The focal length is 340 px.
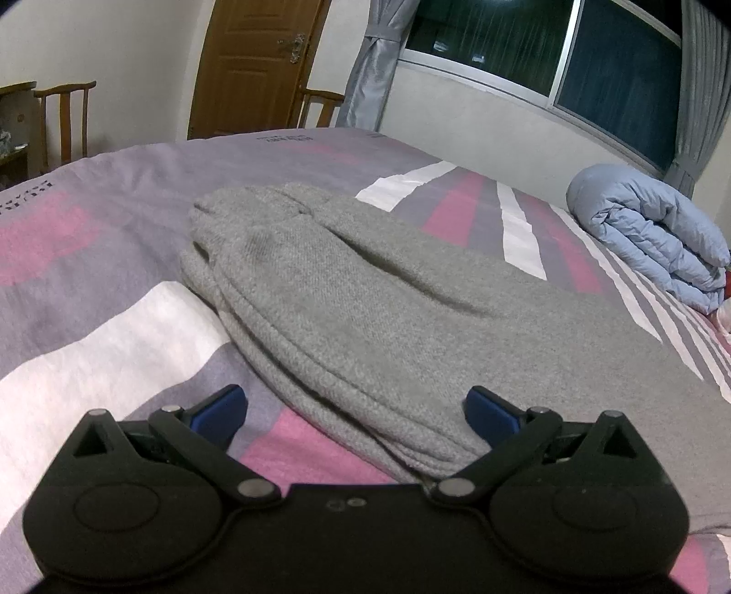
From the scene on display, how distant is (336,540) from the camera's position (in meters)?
0.05

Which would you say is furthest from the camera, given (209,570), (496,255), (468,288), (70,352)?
(496,255)

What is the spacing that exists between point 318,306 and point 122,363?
0.10m

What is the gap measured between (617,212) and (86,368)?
0.97 m

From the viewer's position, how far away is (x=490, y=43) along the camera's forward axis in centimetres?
119.9

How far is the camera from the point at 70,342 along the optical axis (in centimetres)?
11.9

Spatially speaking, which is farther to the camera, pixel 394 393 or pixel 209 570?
pixel 394 393

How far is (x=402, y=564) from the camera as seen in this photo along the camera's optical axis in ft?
0.13

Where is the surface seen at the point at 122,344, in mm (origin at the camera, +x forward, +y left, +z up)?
(131, 112, -15)

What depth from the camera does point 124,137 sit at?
57.19 inches

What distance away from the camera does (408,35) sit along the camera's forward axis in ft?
4.22

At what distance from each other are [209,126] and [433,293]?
2174 millimetres

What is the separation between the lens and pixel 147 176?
302mm

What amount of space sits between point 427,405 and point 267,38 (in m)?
2.08

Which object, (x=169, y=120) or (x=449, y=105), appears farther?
(x=169, y=120)

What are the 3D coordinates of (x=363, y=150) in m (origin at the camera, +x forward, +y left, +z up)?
(0.723, -0.009, 0.373)

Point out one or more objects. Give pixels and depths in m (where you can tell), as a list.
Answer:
- brown door (256, 63): 1.479 m
- bedspread (114, 329): 0.137 m
- folded light-blue quilt (653, 237)
- wooden chair (64, 119)
- dark window (526, 50)
- grey knit pants (365, 310): 0.173 m

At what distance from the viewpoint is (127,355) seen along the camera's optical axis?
0.420ft
